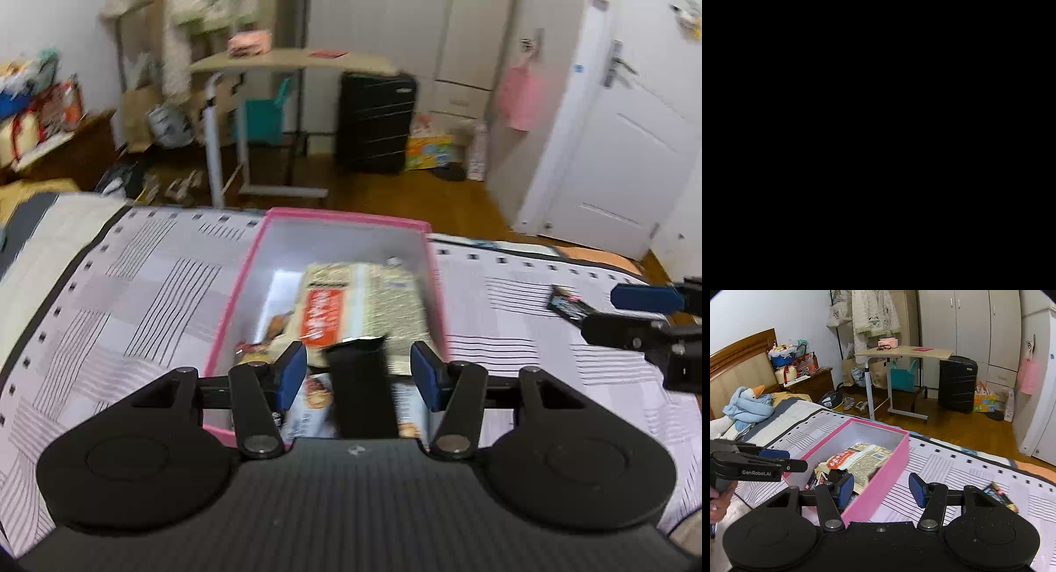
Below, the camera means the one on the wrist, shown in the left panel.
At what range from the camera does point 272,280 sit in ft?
1.471

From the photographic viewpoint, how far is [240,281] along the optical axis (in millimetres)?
312

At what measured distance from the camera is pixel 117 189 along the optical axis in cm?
82.9

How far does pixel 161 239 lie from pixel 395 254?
1.266 ft

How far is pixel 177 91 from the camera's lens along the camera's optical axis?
3.289 feet

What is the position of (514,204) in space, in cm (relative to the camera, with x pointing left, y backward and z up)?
(-74.9, -139.7, 31.8)

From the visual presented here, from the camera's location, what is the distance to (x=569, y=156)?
1103 millimetres

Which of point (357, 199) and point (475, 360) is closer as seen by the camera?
point (475, 360)

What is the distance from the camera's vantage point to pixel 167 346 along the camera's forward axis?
1.125ft

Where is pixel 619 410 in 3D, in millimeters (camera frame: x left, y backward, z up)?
(-375, -318, -195)

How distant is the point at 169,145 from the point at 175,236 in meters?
1.152

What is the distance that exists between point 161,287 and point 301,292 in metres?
0.229

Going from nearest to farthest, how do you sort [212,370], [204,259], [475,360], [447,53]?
[212,370], [475,360], [204,259], [447,53]

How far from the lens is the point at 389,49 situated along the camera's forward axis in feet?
4.378

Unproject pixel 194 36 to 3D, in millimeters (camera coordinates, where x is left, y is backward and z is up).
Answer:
(700, -1030, 1029)

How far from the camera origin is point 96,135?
79.4 centimetres

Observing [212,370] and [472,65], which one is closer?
[212,370]

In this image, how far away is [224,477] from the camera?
0.156 feet

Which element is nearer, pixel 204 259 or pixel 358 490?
pixel 358 490

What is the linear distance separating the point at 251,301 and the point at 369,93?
4.155ft

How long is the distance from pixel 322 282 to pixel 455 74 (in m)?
1.610

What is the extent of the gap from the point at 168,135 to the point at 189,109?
165mm

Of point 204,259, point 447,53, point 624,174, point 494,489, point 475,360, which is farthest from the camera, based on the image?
point 447,53
